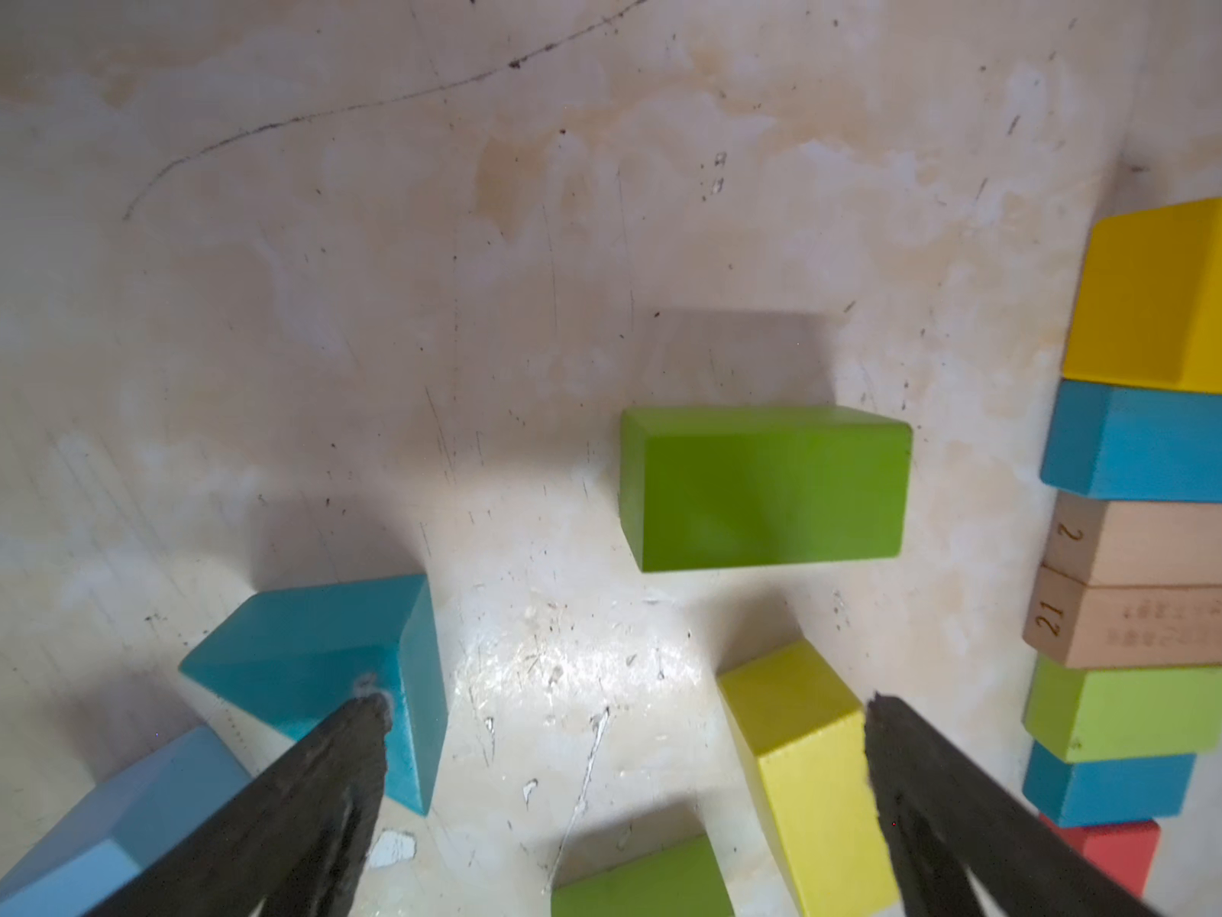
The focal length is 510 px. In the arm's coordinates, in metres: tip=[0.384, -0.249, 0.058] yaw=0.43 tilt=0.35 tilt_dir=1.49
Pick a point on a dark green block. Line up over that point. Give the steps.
Dark green block: pixel (765, 487)
Going straight down, the gripper lands at: (585, 609)
Gap right in the image: about 0.035 m
Gap up in the image: about 0.038 m
Image right, in the arm's axes = (cos(yaw), sin(yaw)) = (cos(0.43), sin(0.43)) = (0.909, 0.417)
Image up, in the arm's axes = (-sin(yaw), cos(yaw)) = (-0.417, 0.909)
Move = gap right * image right + gap up * image up = 0.035 * (0.909, 0.417) + 0.038 * (-0.417, 0.909) = (0.016, 0.049) m
New position = tip + move = (0.384, -0.249) + (0.016, 0.049) = (0.400, -0.200) m
Length of the move = sqrt(0.016^2 + 0.049^2) = 0.052 m
Already lined up (within 0.02 m)? 0.052 >= 0.02, so no
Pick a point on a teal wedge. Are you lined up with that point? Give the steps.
Teal wedge: pixel (321, 659)
Going straight down, the gripper lands at: (585, 609)
Gap right in the image: about -0.056 m
Gap up in the image: about 0.009 m (measured in the arm's xy plane; from this camera angle, the point appears below the landing spot)
Image right, in the arm's axes = (cos(yaw), sin(yaw)) = (cos(0.43), sin(0.43)) = (0.909, 0.417)
Image up, in the arm's axes = (-sin(yaw), cos(yaw)) = (-0.417, 0.909)
Move = gap right * image right + gap up * image up = -0.056 * (0.909, 0.417) + 0.009 * (-0.417, 0.909) = (-0.055, -0.015) m
New position = tip + move = (0.384, -0.249) + (-0.055, -0.015) = (0.329, -0.264) m
Length of the move = sqrt((-0.055)^2 + (-0.015)^2) = 0.057 m
Lined up (within 0.02 m)? 0.057 >= 0.02, so no
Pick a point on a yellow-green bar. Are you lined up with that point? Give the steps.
Yellow-green bar: pixel (1146, 713)
Going straight down, the gripper lands at: (585, 609)
Gap right in the image: about 0.175 m
Gap up in the image: about -0.042 m
Image right, in the arm's axes = (cos(yaw), sin(yaw)) = (cos(0.43), sin(0.43)) = (0.909, 0.417)
Image up, in the arm's axes = (-sin(yaw), cos(yaw)) = (-0.417, 0.909)
Move = gap right * image right + gap up * image up = 0.175 * (0.909, 0.417) + (-0.042) * (-0.417, 0.909) = (0.177, 0.035) m
New position = tip + move = (0.384, -0.249) + (0.177, 0.035) = (0.561, -0.214) m
Length of the move = sqrt(0.177^2 + 0.035^2) = 0.180 m
Lined up (within 0.02 m)? 0.180 >= 0.02, so no
